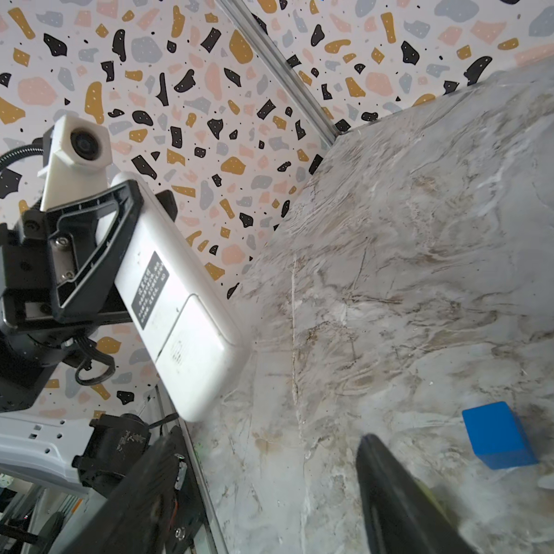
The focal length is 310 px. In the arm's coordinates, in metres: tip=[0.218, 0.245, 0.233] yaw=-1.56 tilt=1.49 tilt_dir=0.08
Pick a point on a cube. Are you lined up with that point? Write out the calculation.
Cube: at (498, 435)
Going straight down, the gripper lands: below the picture
Offset right in the picture ≈ 0.044 m
Offset up in the picture ≈ 0.068 m
Picture right, in the arm's axes = (cos(yaw), sin(yaw)) = (cos(-1.56), sin(-1.56)) = (0.011, -1.000)
Picture up, in the arm's axes = (-sin(yaw), cos(yaw)) = (1.000, 0.011)
Move = offset right · picture right + offset up · picture up = 0.044 · (0.011, -1.000) + 0.068 · (1.000, 0.011) = (0.068, -0.043) m
Goal = tip + move = (0.218, 0.245) + (0.068, -0.043) = (0.286, 0.202) m
Distance to move = √(0.068² + (-0.043)²) = 0.080 m
Lined up (within 0.02 m)? 0.080 ≥ 0.02, so no
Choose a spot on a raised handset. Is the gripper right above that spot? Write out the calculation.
Raised handset: at (175, 307)
Going straight down, the gripper lands: below the picture
Offset right in the picture ≈ -0.026 m
Offset up in the picture ≈ 0.061 m
Picture right, in the arm's axes = (cos(yaw), sin(yaw)) = (cos(-1.56), sin(-1.56)) = (0.011, -1.000)
Picture up, in the arm's axes = (-sin(yaw), cos(yaw)) = (1.000, 0.011)
Move = offset right · picture right + offset up · picture up = -0.026 · (0.011, -1.000) + 0.061 · (1.000, 0.011) = (0.061, 0.027) m
Goal = tip + move = (0.218, 0.245) + (0.061, 0.027) = (0.279, 0.272) m
Distance to move = √(0.061² + 0.027²) = 0.067 m
Lined up (within 0.02 m)? 0.067 ≥ 0.02, so no
